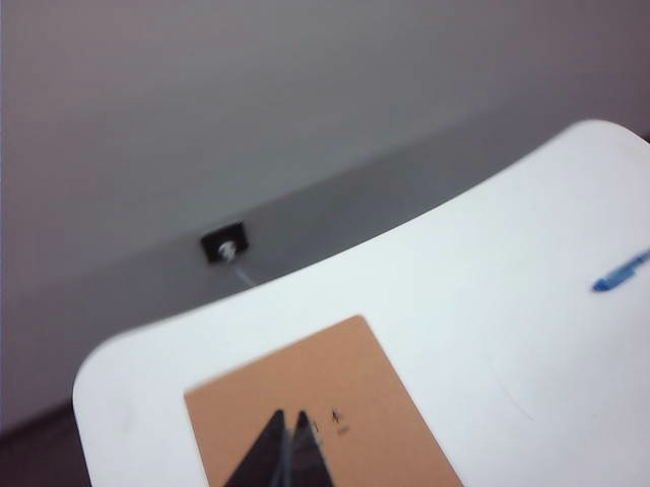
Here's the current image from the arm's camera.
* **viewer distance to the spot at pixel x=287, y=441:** 9.1 centimeters
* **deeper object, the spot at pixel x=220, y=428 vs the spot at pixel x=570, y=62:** the spot at pixel x=570, y=62
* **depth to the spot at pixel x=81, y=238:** 74.2 centimeters
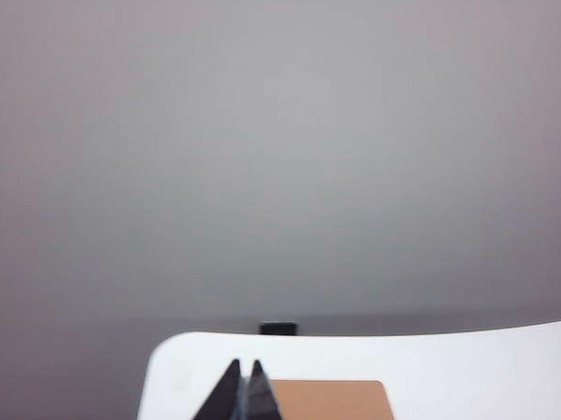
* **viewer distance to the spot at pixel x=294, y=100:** 74.7 centimeters
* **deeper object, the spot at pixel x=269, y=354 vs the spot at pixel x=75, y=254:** the spot at pixel x=75, y=254
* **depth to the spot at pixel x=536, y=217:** 92.4 centimeters
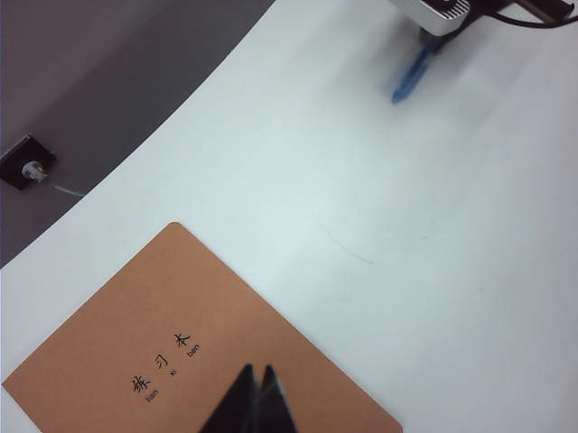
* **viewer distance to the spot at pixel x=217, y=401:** 30.8 centimeters
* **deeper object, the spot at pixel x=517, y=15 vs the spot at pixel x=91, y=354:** the spot at pixel x=517, y=15
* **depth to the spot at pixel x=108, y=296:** 33.4 centimeters
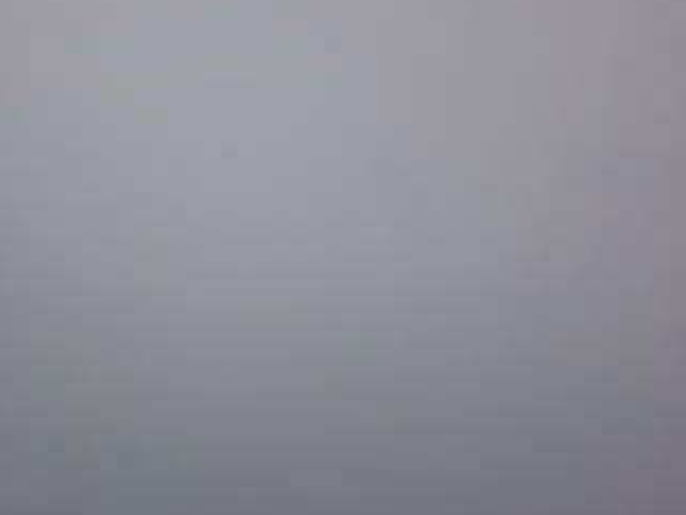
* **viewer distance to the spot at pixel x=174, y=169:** 85.4 centimeters
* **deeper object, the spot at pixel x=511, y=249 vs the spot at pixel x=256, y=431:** the spot at pixel x=256, y=431
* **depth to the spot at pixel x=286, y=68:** 79.8 centimeters
